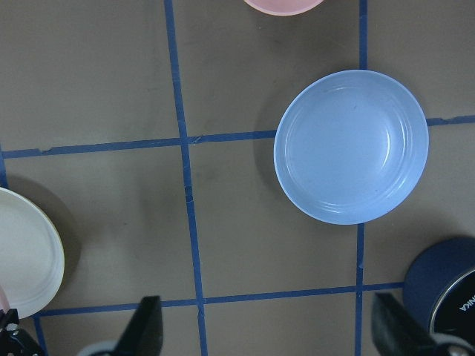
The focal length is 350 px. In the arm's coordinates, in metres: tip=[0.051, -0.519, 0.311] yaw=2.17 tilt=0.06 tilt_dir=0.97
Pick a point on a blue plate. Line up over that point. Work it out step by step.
Blue plate: at (352, 144)
Going straight down, the gripper lands at: (243, 181)
Gap right in the picture ≈ 0.146 m
Gap up in the picture ≈ 0.048 m
Picture right, in the arm's axes = (cos(yaw), sin(yaw)) = (cos(2.17), sin(2.17)) = (-0.564, 0.826)
Picture up, in the arm's axes = (-sin(yaw), cos(yaw)) = (-0.826, -0.564)
Move = gap right * picture right + gap up * picture up = 0.146 * (-0.564, 0.826) + 0.048 * (-0.826, -0.564) = (-0.122, 0.094) m
Target = tip + move = (0.051, -0.519) + (-0.122, 0.094) = (-0.071, -0.425) m
Distance to move = sqrt((-0.122)^2 + 0.094^2) = 0.154 m
Lined up before moving (within 0.02 m)? 0.154 >= 0.02, so no
